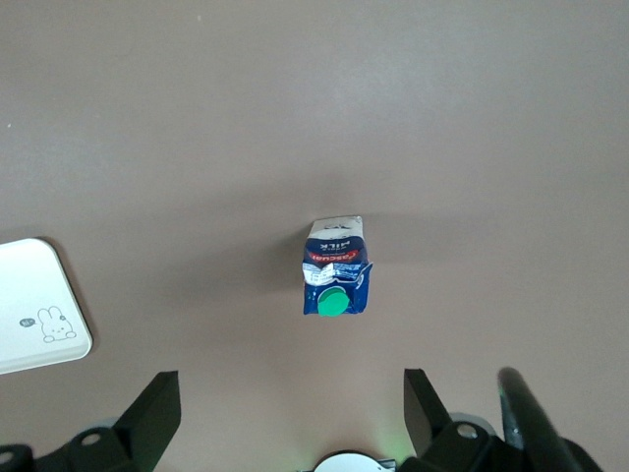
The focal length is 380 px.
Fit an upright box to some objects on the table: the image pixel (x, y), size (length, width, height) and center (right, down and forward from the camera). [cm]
blue milk carton: [337, 266], [7.2, 7.2, 19.7], [2.7, 2.7, 48.9] cm

